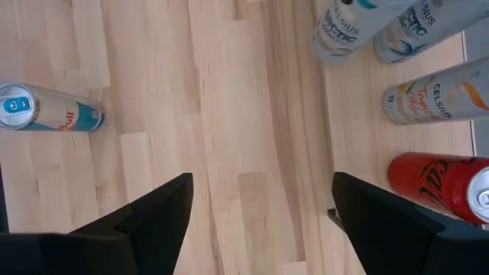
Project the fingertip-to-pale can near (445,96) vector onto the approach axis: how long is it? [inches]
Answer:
5.5 inches
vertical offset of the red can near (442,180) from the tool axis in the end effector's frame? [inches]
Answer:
down: 2.8 inches
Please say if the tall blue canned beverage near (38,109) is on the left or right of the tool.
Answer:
left
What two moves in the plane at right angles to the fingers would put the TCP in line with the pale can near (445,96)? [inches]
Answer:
right: 7.3 inches, up: 0.5 inches
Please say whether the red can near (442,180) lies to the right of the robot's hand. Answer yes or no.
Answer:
yes
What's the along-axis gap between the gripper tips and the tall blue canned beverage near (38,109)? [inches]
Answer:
6.3 inches
